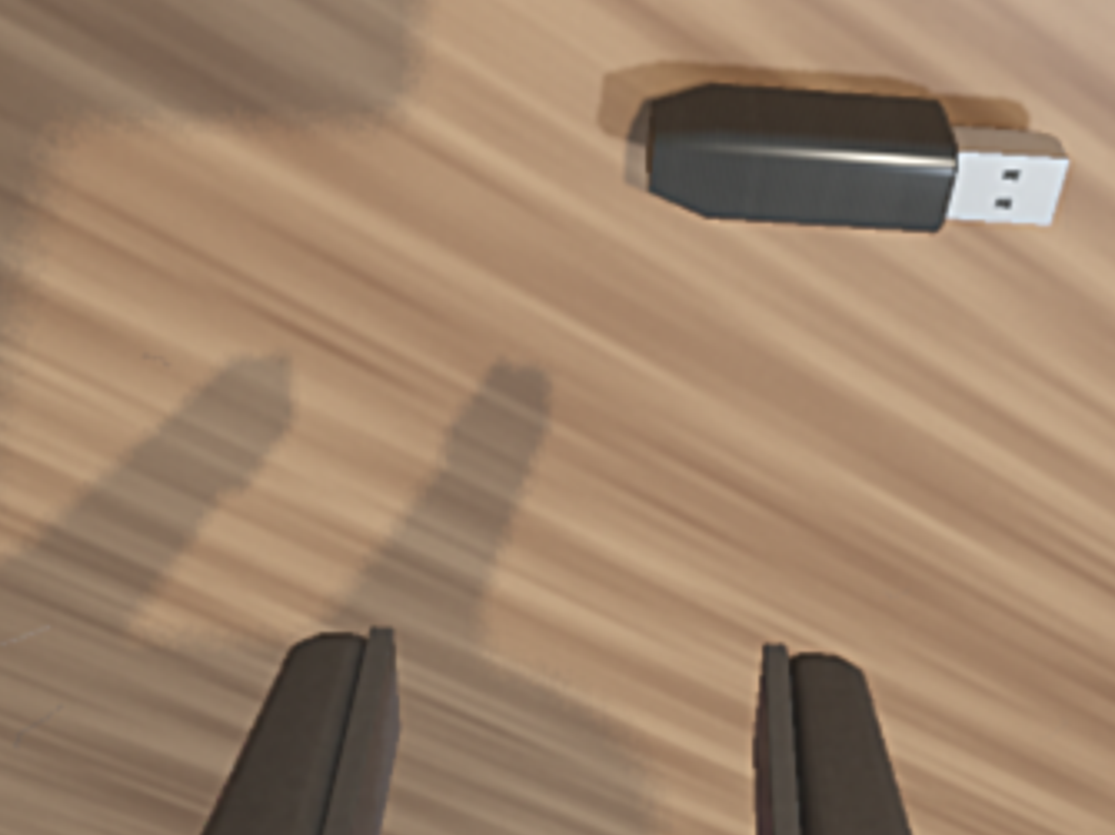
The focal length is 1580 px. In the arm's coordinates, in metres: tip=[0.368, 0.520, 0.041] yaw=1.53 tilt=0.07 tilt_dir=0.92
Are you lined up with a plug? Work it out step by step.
Plug: pixel (843, 161)
Going straight down, the gripper lands at: (580, 33)
Gap right in the image ≈ 0.026 m
Gap up in the image ≈ -0.007 m
Image right, in the arm's axes = (cos(yaw), sin(yaw)) = (cos(1.53), sin(1.53)) = (0.041, 0.999)
Image up, in the arm's axes = (-sin(yaw), cos(yaw)) = (-0.999, 0.041)
Move = gap right × image right + gap up × image up = 0.026 × (0.041, 0.999) + (-0.007) × (-0.999, 0.041) = (0.008, 0.026) m
Target = tip + move = (0.368, 0.520) + (0.008, 0.026) = (0.376, 0.546) m
Distance to move = √(0.008² + 0.026²) = 0.027 m
Lined up (within 0.02 m)? 0.027 ≥ 0.02, so no
